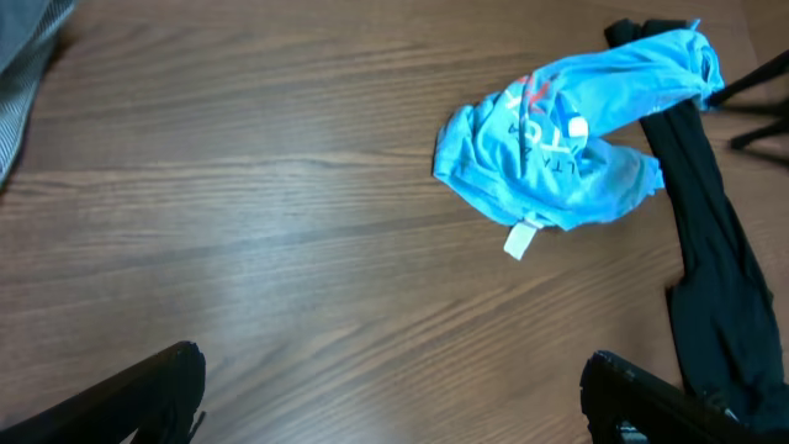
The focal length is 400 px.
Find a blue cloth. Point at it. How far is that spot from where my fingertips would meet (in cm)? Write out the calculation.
Where the fingertips would meet: pixel (391, 364), depth ≈ 9.5 cm
Blue cloth: pixel (527, 162), depth ≈ 43.3 cm
Ahead = object depth - fingertip depth = 43.3 - 9.5 = 33.8 cm
Right of the fingertips ≈ 14.3 cm
Down from the fingertips ≈ -9.9 cm
Total distance = √(ahead² + right² + down²) = √(33.8² + 14.3² + (-9.9)²) = 38.0 cm
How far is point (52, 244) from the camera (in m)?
0.283
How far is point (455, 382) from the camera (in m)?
0.401
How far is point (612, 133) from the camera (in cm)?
56.4
